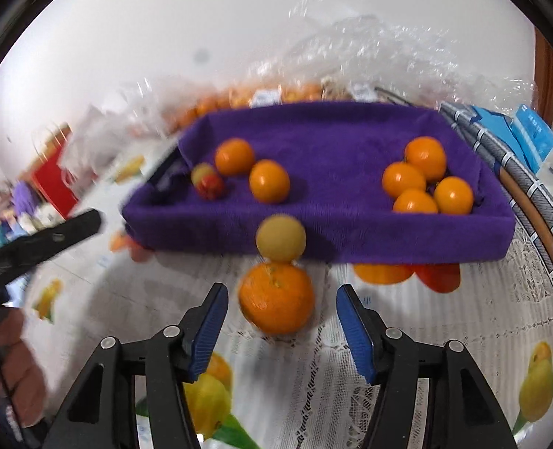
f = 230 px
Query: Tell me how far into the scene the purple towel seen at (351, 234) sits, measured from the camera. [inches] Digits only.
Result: 5.0
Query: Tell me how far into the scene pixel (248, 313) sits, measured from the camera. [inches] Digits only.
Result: 4.3
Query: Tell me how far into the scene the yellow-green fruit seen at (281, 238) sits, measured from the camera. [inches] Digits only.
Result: 4.6
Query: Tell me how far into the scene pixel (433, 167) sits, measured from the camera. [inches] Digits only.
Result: 5.9
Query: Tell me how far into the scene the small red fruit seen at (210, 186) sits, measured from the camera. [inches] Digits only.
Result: 7.6
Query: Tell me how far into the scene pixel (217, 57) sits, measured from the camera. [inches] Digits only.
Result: 14.8
